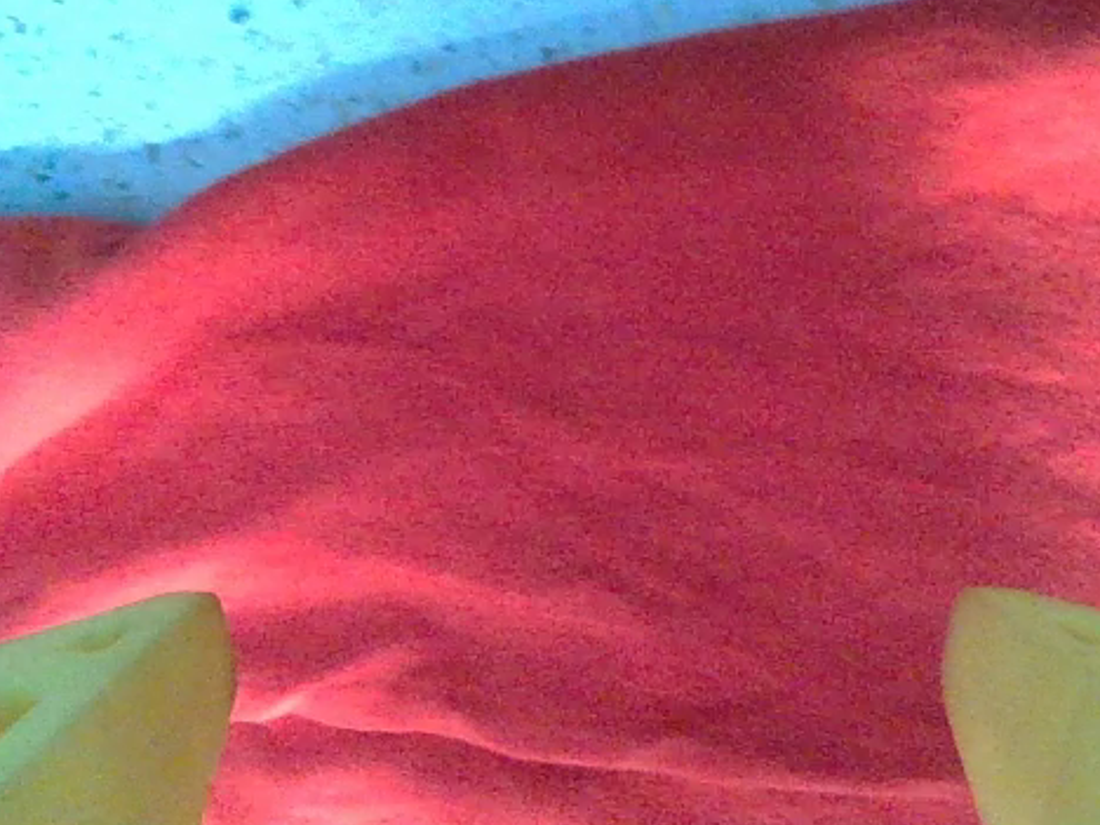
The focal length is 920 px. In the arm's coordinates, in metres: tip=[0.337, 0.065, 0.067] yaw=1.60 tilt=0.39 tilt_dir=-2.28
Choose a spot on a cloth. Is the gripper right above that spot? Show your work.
Cloth: pixel (619, 426)
Going straight down, the gripper lands at: (685, 450)
Error right in the picture ≈ -0.010 m
Error up in the picture ≈ 0.003 m
Picture right, in the arm's axes = (cos(yaw), sin(yaw)) = (cos(1.60), sin(1.60)) = (-0.029, 1.000)
Picture up, in the arm's axes = (-sin(yaw), cos(yaw)) = (-1.000, -0.029)
Move = error right × picture right + error up × picture up = -0.010 × (-0.029, 1.000) + 0.003 × (-1.000, -0.029) = (-0.003, -0.010) m
Target = tip + move = (0.337, 0.065) + (-0.003, -0.010) = (0.334, 0.055) m
Length of the move = √((-0.003)² + (-0.010)²) = 0.010 m
Lined up (within 0.02 m)? 0.010 < 0.02, so yes
